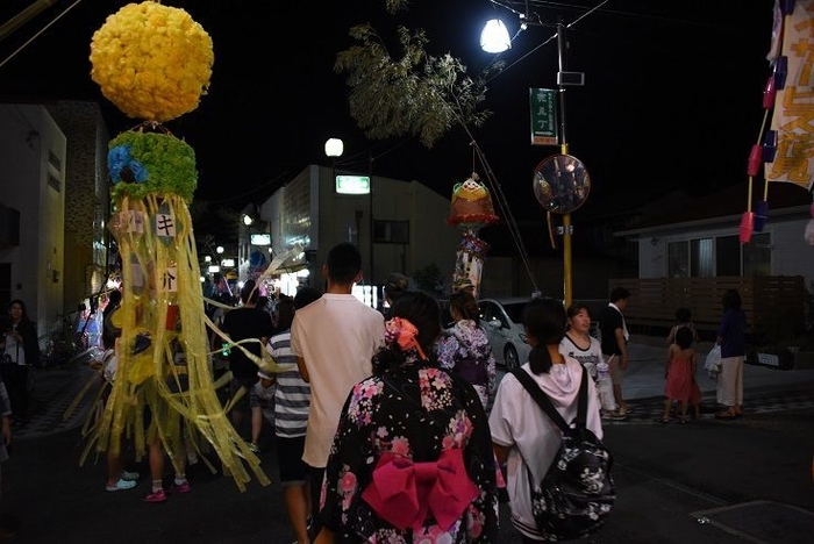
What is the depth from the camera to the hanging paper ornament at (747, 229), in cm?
471.1
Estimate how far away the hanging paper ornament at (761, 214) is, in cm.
466.8
